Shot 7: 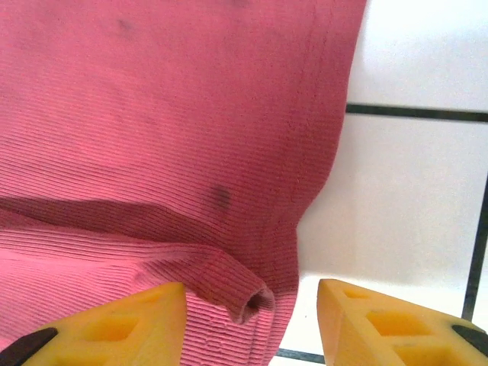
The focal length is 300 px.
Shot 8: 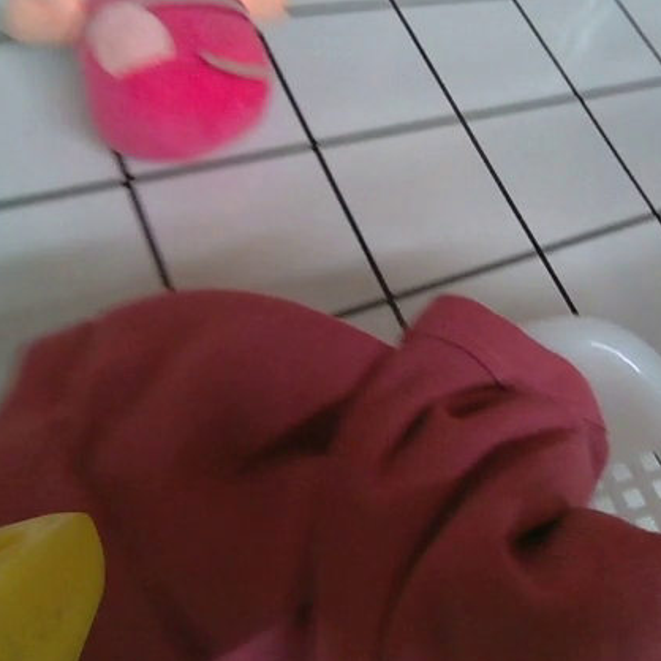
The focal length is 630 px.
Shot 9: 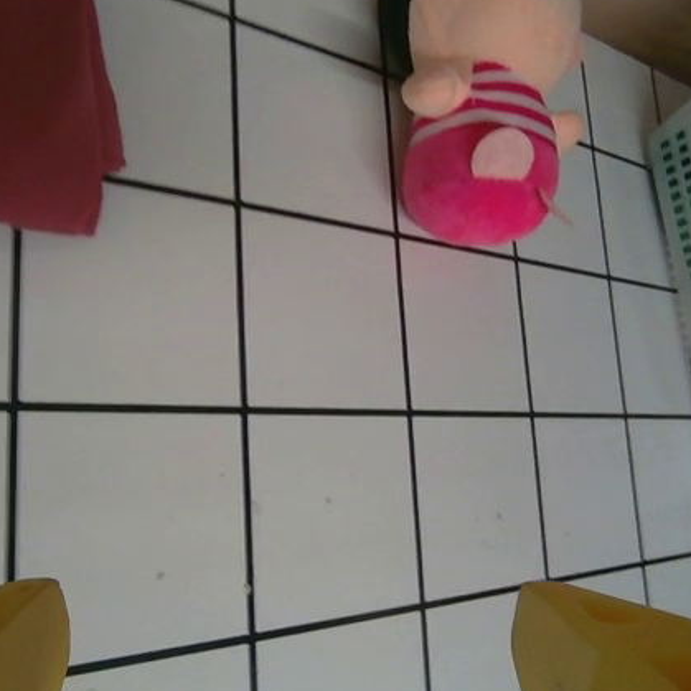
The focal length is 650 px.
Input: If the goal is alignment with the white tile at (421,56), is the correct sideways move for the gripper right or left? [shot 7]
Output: right
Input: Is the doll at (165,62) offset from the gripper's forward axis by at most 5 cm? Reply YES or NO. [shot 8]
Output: NO
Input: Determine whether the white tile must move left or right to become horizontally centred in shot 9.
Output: right
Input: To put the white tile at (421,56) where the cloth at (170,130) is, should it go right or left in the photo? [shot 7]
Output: left
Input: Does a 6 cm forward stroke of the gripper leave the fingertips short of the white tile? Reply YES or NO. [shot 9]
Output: YES
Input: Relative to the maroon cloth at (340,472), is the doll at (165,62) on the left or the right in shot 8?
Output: left
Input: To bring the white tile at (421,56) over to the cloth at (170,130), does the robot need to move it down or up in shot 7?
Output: down
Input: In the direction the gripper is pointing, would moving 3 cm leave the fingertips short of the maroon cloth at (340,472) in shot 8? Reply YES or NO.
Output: YES
